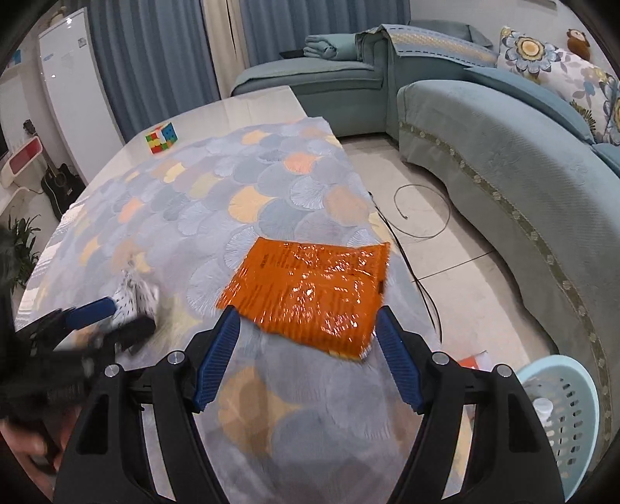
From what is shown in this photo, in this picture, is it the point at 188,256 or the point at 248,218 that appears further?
the point at 248,218

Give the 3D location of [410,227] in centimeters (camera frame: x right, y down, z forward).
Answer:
(32.7, -7.8, 72.4)

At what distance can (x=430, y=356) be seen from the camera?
74mm

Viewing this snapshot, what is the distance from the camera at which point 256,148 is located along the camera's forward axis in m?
0.327

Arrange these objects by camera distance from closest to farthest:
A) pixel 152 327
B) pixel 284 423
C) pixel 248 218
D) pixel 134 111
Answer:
1. pixel 284 423
2. pixel 152 327
3. pixel 248 218
4. pixel 134 111

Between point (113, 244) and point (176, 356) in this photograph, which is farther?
point (113, 244)

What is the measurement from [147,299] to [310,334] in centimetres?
13.4

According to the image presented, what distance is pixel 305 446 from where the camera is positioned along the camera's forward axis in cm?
9.8

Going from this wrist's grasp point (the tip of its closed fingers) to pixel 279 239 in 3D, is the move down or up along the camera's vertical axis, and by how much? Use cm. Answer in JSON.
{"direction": "up", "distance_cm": 4.7}

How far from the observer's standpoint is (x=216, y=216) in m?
0.234

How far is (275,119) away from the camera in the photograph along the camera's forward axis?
0.448 m

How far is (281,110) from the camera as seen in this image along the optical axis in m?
0.495

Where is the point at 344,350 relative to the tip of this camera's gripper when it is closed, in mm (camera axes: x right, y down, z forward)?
(19, 21, 1)

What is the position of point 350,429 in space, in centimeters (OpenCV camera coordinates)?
(2.2, 9.6, 10.2)

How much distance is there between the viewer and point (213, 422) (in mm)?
109

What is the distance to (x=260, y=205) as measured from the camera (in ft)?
0.767

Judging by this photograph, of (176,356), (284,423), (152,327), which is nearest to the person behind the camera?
(176,356)

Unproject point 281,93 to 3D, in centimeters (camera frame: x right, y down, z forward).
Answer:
(-9.2, -51.4, 65.1)

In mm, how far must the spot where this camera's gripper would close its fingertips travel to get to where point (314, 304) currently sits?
18

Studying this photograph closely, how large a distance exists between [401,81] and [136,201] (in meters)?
1.029

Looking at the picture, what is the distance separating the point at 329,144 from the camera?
30.9 cm

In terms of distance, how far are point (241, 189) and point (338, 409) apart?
0.771 feet

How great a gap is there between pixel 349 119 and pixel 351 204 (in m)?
1.025

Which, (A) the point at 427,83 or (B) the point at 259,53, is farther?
(B) the point at 259,53

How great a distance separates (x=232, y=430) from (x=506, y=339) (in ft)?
2.171

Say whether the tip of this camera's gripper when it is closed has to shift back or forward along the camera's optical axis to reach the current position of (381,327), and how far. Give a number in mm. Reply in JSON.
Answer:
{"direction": "back", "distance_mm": 25}

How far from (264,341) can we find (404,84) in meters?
1.078
